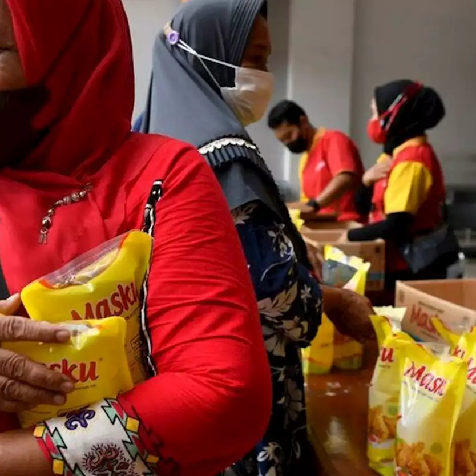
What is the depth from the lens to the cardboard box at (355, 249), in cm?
233.2
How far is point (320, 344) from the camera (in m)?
1.647
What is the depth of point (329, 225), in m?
3.402
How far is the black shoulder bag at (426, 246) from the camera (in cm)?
288.7
